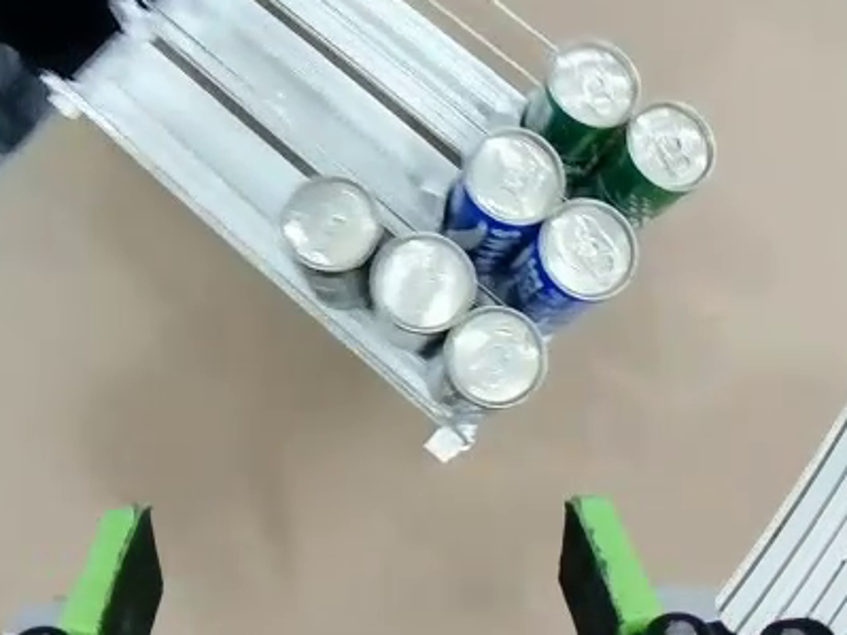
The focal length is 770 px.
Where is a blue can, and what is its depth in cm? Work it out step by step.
Pixel: (512, 185)
Edges: (463, 166), (535, 228)
Apparent size = sqrt((535 - 463)^2 + (228 - 166)^2) = 95 px
Actual size ≈ 4.8 cm
Distance = focal length * actual size / apparent size = 770 * 4.8 / 95 = 38.9 cm
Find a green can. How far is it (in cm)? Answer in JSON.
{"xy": [659, 164], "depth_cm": 38.2}
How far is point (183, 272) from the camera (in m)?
0.513
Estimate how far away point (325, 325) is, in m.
0.493
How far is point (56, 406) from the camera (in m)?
0.496
